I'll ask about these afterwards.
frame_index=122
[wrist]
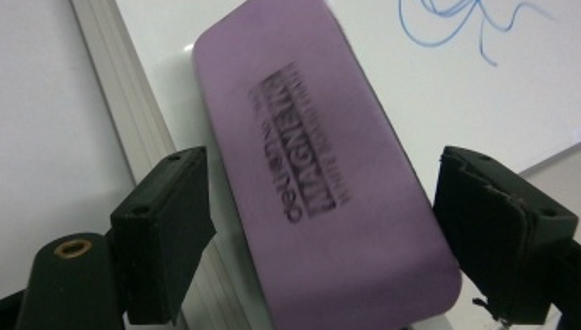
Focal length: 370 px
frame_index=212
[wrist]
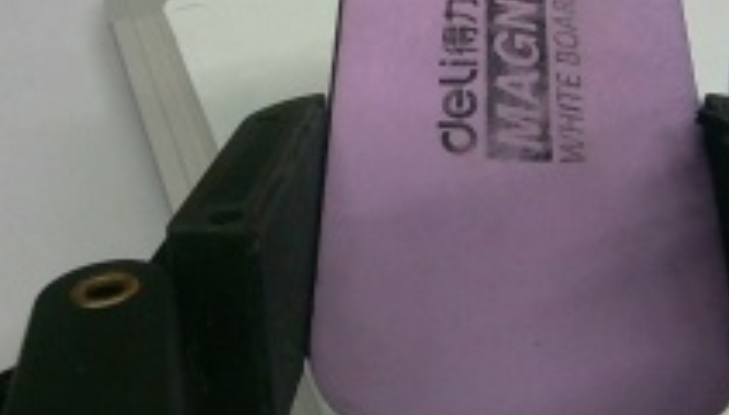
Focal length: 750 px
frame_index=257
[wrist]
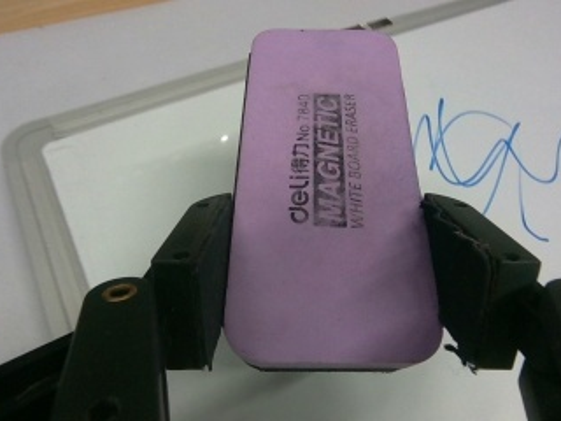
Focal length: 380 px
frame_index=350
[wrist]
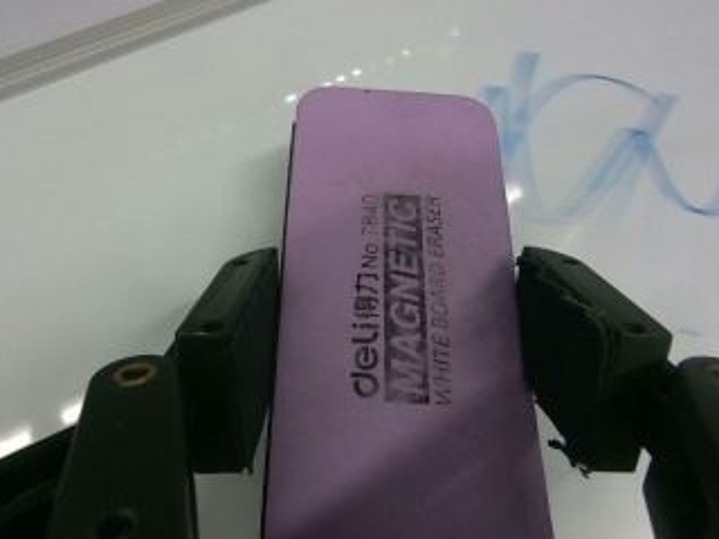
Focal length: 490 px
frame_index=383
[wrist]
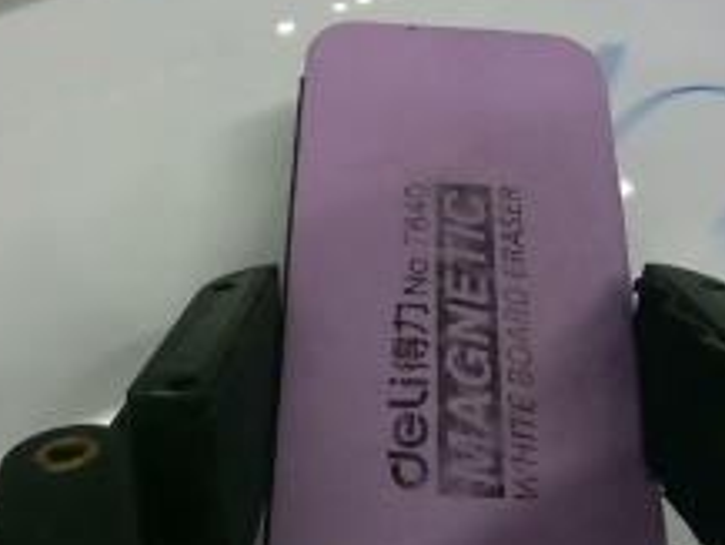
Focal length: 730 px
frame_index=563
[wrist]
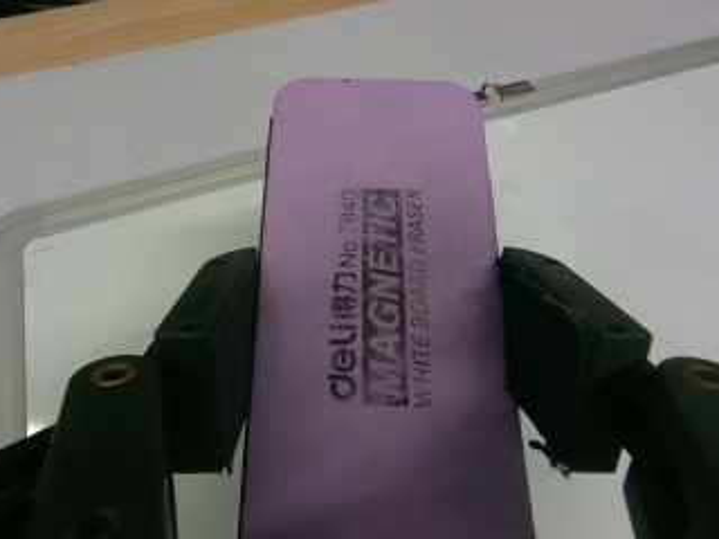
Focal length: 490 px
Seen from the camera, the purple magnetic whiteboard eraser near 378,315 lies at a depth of 0.088 metres.
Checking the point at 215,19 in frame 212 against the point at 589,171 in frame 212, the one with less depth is the point at 589,171 in frame 212.
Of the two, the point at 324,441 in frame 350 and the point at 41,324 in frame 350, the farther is the point at 41,324 in frame 350.
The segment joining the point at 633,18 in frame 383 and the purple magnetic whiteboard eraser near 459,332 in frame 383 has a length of 0.111 metres.
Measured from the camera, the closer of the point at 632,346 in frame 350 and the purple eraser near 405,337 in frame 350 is the point at 632,346 in frame 350.
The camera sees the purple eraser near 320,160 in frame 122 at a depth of 0.097 metres.
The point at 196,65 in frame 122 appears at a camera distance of 0.139 metres.
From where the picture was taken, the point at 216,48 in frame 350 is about 0.170 metres away.
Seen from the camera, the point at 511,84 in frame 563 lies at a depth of 0.248 metres.
